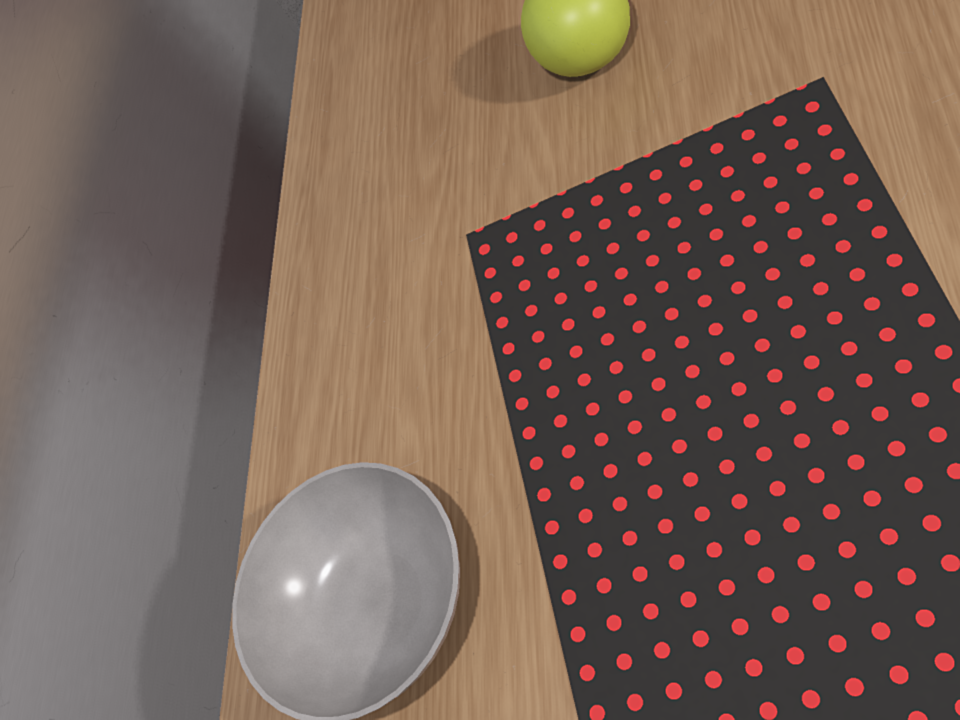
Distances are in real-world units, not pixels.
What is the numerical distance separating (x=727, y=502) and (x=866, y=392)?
0.314ft

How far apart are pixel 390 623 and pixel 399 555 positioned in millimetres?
41

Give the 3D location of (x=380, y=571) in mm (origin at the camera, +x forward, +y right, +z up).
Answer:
(591, -61, -130)

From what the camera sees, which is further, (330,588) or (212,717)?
(212,717)

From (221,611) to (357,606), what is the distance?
0.284 m

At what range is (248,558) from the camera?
1.915 feet

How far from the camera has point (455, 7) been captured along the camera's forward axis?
803 mm

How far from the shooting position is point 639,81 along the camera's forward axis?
68.5cm

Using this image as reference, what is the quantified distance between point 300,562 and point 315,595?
22 millimetres

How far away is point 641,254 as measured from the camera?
61.9 centimetres

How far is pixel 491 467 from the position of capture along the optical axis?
0.596 m

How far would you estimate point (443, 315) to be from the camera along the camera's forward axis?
0.664 meters

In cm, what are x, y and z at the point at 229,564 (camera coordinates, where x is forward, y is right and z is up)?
(84.4, -22.0, -17.9)

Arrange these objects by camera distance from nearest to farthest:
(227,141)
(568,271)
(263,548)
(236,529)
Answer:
(263,548)
(568,271)
(236,529)
(227,141)

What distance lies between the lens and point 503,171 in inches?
27.57

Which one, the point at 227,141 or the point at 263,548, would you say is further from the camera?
the point at 227,141

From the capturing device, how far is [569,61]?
2.199ft

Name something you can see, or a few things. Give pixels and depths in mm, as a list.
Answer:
- bowl [346, 592]: 594 mm
